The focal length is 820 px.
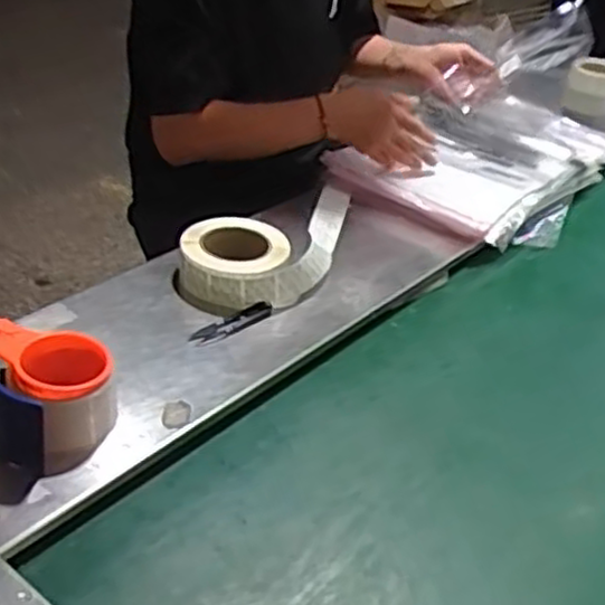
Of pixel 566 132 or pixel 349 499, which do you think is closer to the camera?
pixel 349 499

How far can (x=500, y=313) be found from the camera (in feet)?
3.265

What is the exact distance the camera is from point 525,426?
32.04 inches

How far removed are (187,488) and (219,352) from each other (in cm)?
16.8

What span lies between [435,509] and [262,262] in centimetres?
34.4

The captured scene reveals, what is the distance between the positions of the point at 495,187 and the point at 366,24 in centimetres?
39.1

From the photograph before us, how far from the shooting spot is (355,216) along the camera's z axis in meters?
1.151

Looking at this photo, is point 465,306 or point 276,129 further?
point 276,129

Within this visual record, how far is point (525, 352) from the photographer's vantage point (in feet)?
3.023

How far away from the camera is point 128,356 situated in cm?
82.5

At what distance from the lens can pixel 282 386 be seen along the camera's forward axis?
0.833 m

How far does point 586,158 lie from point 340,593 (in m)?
0.922

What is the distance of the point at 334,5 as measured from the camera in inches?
50.61

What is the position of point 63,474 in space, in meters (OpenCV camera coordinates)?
(-0.198, 0.143, 0.680)

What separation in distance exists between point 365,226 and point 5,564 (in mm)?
684

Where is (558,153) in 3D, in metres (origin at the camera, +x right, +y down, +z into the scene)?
(0.390, -0.226, 1.256)

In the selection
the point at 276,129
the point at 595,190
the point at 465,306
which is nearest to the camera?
the point at 465,306

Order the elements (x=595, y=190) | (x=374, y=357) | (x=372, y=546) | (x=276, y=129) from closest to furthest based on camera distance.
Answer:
(x=372, y=546) → (x=374, y=357) → (x=276, y=129) → (x=595, y=190)

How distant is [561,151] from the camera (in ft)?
4.139

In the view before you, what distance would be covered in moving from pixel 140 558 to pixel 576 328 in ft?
1.928

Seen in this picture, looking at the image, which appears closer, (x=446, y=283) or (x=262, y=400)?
(x=262, y=400)

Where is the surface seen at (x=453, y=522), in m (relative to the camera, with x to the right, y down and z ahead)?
(0.131, 0.191, 0.707)

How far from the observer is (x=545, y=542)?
2.267ft
